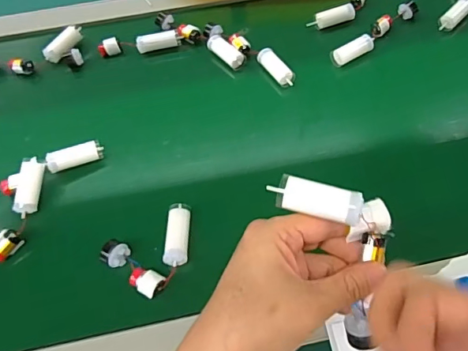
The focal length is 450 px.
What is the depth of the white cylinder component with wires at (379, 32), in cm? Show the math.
Edges: (334, 63), (417, 5)
Actual size ≈ 12.8 cm
Size in the image = √((417 − 334)² + (63 − 5)²) = 101 px
Depth = focal length × actual size ÷ size in the image = 450 × 12.8 ÷ 101 = 57.0 cm
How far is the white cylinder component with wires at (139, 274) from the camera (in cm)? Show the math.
Edges: (190, 216), (128, 279)
Actual size ≈ 8.1 cm
Size in the image = √((190 − 128)² + (279 − 216)²) = 88 px
Depth = focal length × actual size ÷ size in the image = 450 × 8.1 ÷ 88 = 41.4 cm
